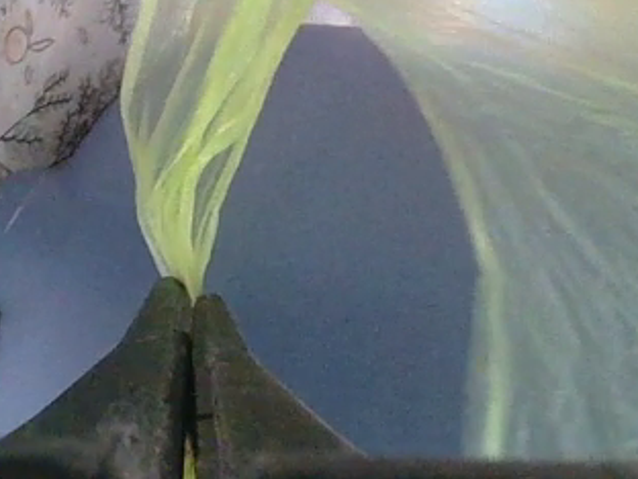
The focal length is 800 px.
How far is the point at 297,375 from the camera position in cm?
15.4

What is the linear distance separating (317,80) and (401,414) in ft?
0.242

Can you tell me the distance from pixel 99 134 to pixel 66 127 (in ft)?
0.063

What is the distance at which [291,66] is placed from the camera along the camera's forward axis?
0.594 feet

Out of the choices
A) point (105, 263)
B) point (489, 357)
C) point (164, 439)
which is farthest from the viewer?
point (105, 263)

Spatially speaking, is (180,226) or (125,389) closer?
(125,389)

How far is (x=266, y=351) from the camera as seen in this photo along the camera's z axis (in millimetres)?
156

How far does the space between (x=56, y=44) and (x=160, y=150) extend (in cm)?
6.1

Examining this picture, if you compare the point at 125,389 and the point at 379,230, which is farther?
the point at 379,230

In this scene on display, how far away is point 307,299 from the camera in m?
0.158

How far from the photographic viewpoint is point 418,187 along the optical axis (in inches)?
6.55

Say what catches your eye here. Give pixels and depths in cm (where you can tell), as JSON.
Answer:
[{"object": "blue-grey bin", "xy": [342, 273], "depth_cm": 15.9}, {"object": "trash bag", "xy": [608, 129]}]

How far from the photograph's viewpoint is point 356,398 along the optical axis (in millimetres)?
152

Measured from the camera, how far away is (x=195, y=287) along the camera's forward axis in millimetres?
148

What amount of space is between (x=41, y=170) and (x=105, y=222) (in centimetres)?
3.4

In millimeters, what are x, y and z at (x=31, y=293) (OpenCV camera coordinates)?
(-67, 13, 179)

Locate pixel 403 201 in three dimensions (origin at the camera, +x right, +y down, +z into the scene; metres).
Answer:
(0.017, -0.008, 0.165)

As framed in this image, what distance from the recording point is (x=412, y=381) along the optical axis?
0.498 ft
